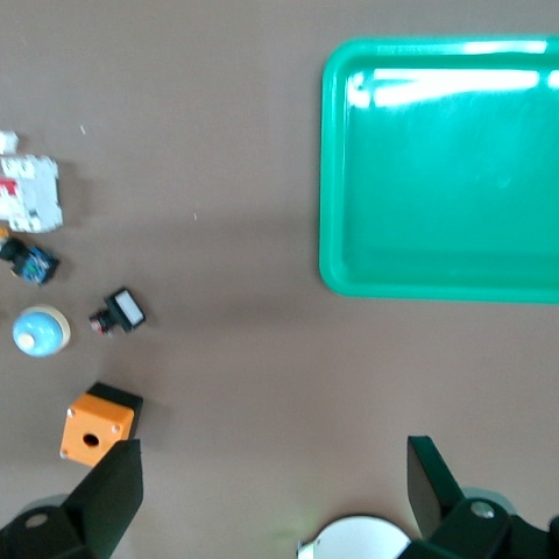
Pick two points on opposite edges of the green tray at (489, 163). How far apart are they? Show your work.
Actual size: about 26.6 cm
Edge pixels: (494, 300), (498, 37)
Size in the image = sqrt((498 - 494)^2 + (300 - 37)^2) = 263 px
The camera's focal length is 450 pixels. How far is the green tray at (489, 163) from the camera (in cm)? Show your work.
Distance = focal length * actual size / size in the image = 450 * 26.6 / 263 = 45.5 cm
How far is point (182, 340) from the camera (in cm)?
57.8
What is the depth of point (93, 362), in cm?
60.1
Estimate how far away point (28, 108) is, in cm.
50.8
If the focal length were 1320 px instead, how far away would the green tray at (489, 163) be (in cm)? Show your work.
Distance = focal length * actual size / size in the image = 1320 * 26.6 / 263 = 133.5 cm
